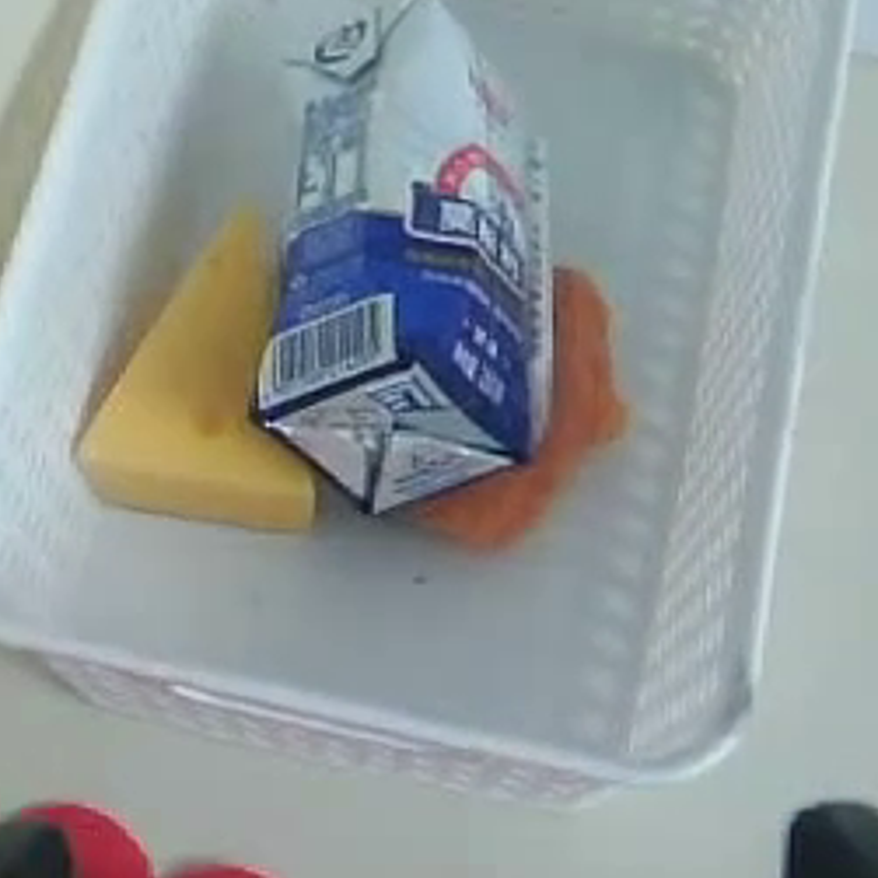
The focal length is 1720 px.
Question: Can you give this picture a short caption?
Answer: A drink carton and two other items lie together in a white basket.

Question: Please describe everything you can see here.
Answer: I see a white basket with woven-looking sides on a pale surface, holding a blue and white carton, a yellow block and a flat orange piece partly under the carton. Along the bottom edge are some rounded red things and dark tips, which are probably parts of my gripper.

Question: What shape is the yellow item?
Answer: It is a thick wedge with a triangular top.

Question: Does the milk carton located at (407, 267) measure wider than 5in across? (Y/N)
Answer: N

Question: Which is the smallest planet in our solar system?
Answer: Mercury

